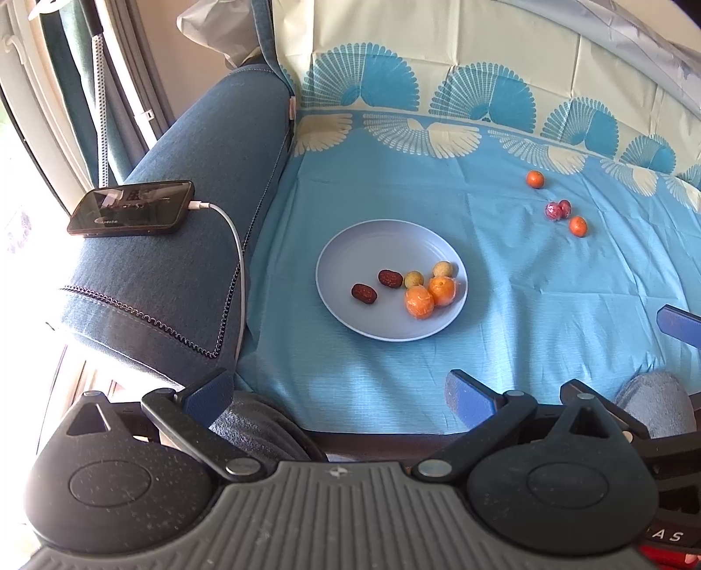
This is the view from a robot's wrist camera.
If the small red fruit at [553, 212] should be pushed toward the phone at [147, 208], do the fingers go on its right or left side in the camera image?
right
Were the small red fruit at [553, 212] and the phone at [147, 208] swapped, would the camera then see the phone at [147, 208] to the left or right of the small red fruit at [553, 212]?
right
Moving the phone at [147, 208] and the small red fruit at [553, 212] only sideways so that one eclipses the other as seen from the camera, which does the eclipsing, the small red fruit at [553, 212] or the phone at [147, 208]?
the phone
